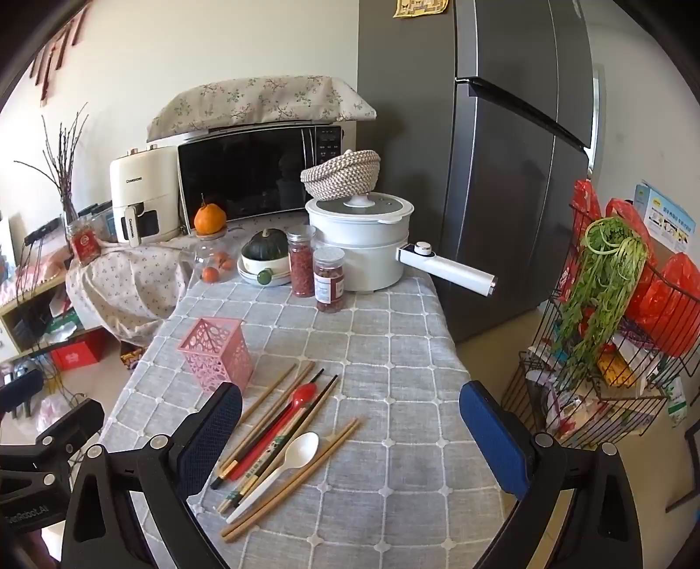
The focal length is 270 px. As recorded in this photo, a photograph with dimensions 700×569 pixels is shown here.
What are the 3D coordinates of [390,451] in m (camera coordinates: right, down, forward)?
(0.049, 0.182, 0.306)

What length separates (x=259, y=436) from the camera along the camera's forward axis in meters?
0.314

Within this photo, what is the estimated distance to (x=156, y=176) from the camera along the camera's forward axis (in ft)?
1.768

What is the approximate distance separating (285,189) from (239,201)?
13.2cm

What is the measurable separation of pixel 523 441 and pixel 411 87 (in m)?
0.829

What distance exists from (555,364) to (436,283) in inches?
15.35

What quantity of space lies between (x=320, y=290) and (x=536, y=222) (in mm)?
752

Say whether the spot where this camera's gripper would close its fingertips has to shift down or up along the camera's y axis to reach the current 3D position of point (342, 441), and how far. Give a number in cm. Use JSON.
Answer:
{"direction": "down", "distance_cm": 13.5}

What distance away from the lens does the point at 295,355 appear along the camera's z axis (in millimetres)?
444

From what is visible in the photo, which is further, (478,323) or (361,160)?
(478,323)

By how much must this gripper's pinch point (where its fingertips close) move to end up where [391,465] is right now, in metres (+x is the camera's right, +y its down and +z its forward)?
(0.047, 0.156, 0.160)

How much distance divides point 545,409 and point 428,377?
0.958 feet

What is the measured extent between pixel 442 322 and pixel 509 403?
0.334m

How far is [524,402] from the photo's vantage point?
498 millimetres

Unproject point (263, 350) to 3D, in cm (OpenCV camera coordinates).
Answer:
(-15.4, 7.5, 45.0)

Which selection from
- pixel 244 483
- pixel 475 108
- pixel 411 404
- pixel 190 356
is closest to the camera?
pixel 244 483

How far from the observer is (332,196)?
518mm

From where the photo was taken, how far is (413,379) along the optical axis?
1.323 feet

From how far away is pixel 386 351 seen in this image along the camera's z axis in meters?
0.455

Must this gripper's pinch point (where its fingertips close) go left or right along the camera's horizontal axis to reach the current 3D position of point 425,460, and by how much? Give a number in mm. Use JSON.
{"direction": "right", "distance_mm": 91}

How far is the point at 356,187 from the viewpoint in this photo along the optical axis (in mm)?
504

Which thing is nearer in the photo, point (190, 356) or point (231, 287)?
point (190, 356)

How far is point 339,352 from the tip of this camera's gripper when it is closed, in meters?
0.326

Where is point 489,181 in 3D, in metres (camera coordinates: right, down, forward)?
(0.331, -0.305, 0.538)

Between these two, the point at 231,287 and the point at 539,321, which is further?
the point at 539,321

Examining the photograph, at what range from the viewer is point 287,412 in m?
0.350

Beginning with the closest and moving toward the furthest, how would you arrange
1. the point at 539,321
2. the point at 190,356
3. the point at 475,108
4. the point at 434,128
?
the point at 190,356
the point at 475,108
the point at 434,128
the point at 539,321
